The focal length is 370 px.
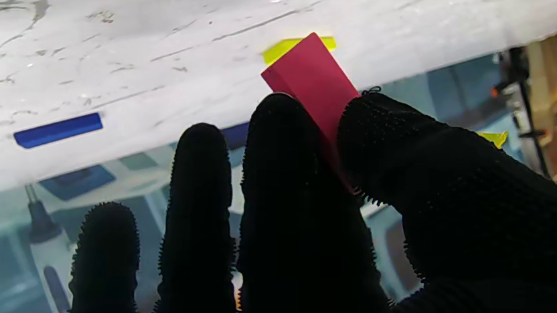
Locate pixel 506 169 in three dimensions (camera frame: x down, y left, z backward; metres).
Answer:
(0.002, -0.041, -0.064)

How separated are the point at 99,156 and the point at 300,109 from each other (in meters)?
0.33

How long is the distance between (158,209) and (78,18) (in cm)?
53.6

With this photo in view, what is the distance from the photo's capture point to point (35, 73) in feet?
0.43

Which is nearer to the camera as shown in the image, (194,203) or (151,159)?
(194,203)

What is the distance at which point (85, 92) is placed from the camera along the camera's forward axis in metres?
0.17

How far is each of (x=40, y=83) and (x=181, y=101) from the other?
0.369 feet

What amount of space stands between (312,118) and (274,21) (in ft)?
0.25

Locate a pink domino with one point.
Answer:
[315, 85]

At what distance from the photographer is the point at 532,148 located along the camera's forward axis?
1132 millimetres

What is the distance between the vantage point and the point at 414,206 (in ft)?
0.23

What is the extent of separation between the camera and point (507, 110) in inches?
39.46

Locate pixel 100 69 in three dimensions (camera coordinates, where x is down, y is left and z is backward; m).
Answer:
(-0.034, 0.070, -0.147)

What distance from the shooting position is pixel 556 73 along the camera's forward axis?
1210mm

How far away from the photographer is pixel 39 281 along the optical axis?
1.678 ft

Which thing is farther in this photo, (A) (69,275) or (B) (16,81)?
(A) (69,275)

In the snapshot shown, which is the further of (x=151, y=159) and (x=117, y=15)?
(x=151, y=159)

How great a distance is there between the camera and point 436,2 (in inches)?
8.34
